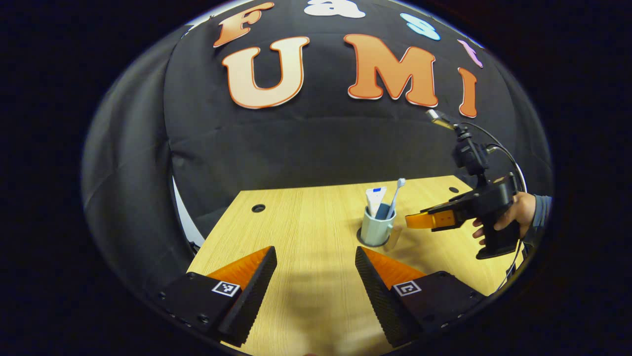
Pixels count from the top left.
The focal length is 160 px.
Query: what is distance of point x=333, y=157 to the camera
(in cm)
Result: 61.2
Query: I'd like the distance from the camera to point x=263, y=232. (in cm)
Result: 48.4
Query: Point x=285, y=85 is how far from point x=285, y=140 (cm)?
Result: 23.2
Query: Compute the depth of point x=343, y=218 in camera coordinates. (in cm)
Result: 52.3
